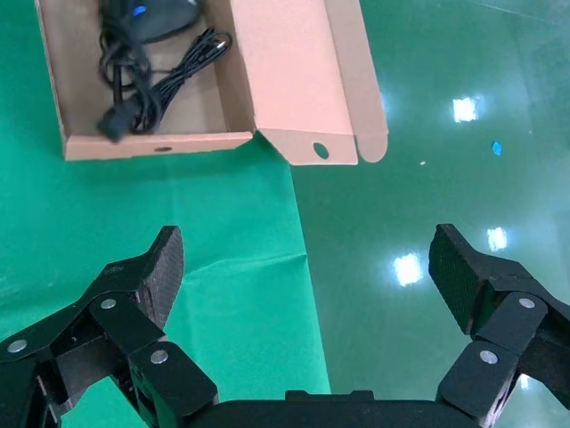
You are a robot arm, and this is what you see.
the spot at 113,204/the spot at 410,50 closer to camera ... The spot at 113,204
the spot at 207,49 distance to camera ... 0.373 m
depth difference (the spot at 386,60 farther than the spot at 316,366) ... 0.132 m
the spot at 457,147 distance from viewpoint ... 0.583 m
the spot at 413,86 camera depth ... 0.552 m
